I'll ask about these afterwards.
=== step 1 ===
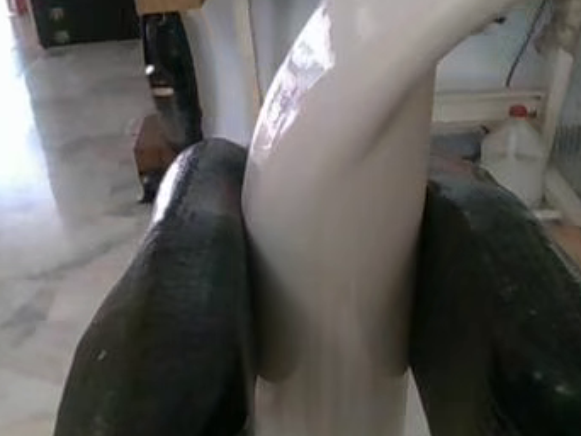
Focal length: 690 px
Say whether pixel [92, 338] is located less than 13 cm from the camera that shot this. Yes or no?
yes
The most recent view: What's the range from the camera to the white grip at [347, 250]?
7.2 cm
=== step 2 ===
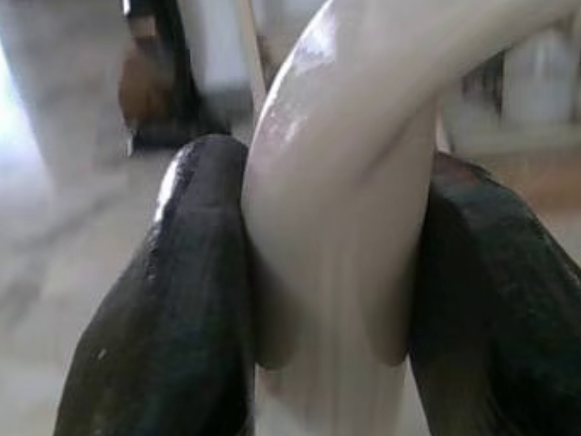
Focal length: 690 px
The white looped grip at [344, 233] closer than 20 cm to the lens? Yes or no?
yes
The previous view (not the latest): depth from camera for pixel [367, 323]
7.9 cm
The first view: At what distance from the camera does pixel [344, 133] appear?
6.6 cm
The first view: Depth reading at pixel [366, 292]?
7.6 cm
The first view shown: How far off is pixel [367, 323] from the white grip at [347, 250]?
1.1 cm
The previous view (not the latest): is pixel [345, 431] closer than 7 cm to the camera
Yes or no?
no
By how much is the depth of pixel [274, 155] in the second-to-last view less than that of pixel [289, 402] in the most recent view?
2.2 cm
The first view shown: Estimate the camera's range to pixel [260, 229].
7.5 cm
